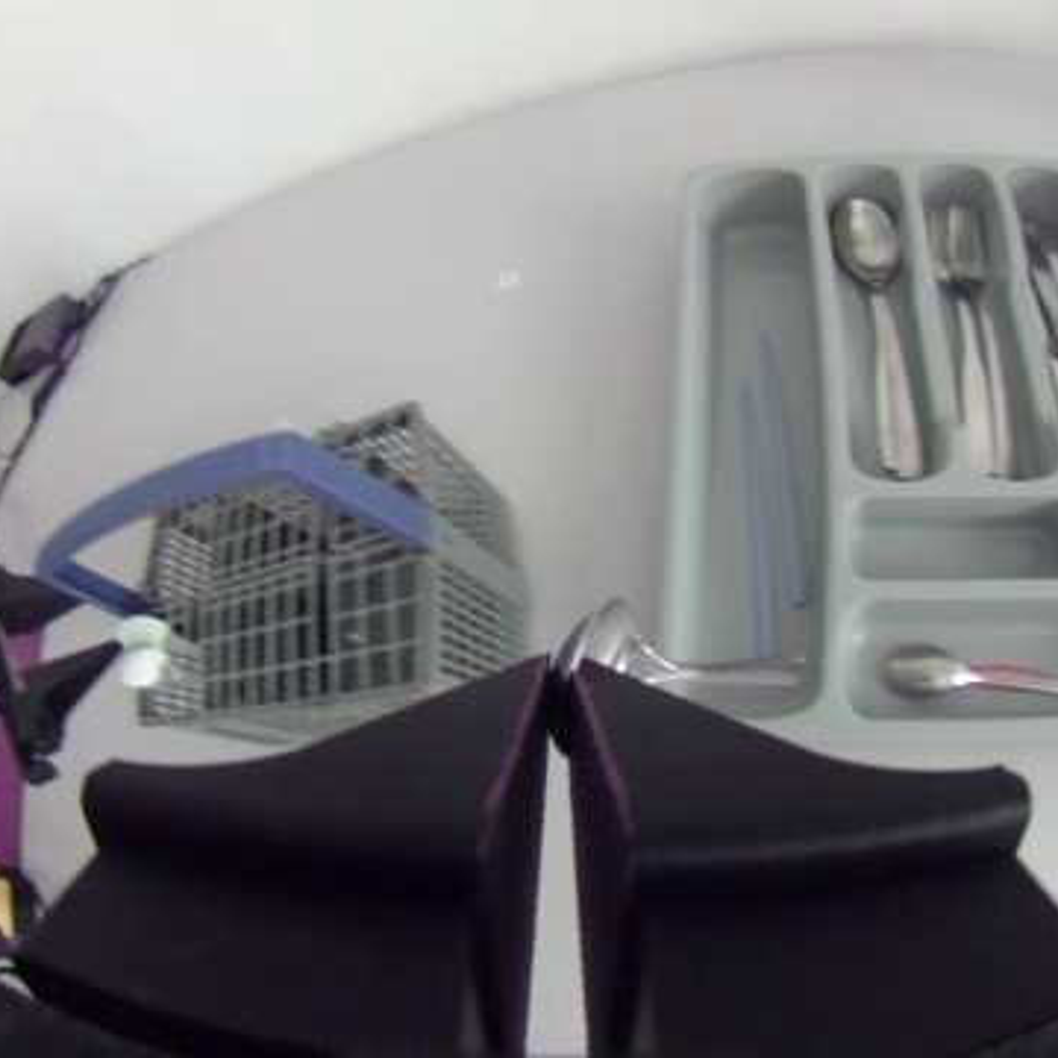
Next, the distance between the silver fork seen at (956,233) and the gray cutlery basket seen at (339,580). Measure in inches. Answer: 17.0
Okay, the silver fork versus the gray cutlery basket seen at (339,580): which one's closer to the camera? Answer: gray cutlery basket
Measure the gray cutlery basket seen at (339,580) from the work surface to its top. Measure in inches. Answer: 8.4
